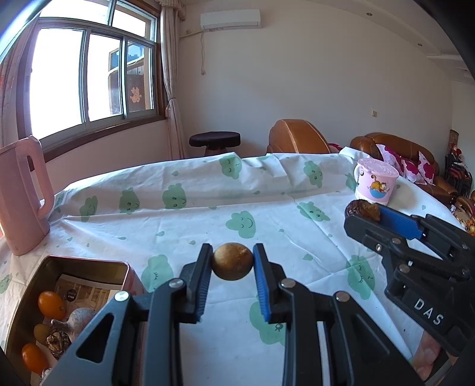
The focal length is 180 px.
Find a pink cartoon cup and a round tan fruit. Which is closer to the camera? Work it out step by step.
Pink cartoon cup: pixel (375, 185), depth ≈ 27.4 cm
Round tan fruit: pixel (232, 261), depth ≈ 10.3 cm
Compare the depths: 10.3 < 27.4
Answer: round tan fruit
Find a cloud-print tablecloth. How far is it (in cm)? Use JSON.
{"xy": [207, 214], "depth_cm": 29.6}
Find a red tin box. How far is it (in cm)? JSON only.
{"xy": [126, 268], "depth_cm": 14.6}
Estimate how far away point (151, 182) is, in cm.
31.7
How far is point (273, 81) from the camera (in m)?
1.911
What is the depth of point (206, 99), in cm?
212.1
